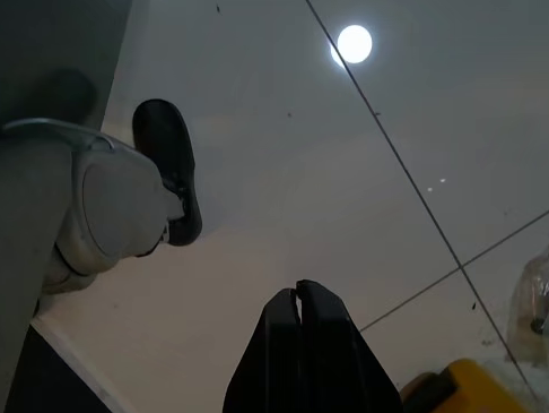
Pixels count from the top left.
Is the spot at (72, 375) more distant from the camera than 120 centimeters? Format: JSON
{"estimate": false}
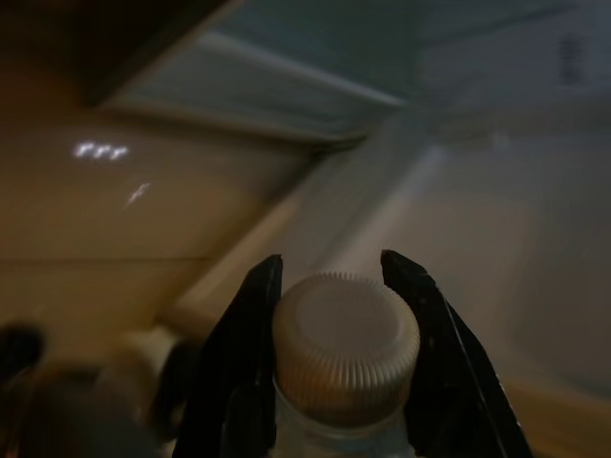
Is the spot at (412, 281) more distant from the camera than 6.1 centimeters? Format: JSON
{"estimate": true}
